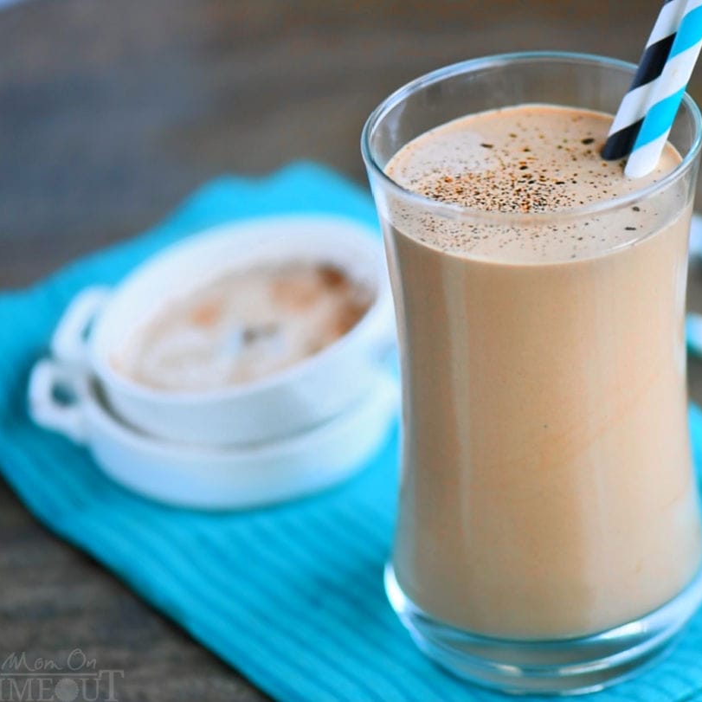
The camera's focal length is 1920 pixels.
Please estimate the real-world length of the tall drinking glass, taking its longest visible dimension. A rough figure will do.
Looks like 5 inches.
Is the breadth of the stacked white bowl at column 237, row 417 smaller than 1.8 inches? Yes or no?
no
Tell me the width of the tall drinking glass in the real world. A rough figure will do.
About 2 inches, judging by the image.
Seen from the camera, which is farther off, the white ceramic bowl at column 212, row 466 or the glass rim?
The farther one is the white ceramic bowl.
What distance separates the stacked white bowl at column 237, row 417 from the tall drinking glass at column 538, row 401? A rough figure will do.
About 4 inches, straight-line.
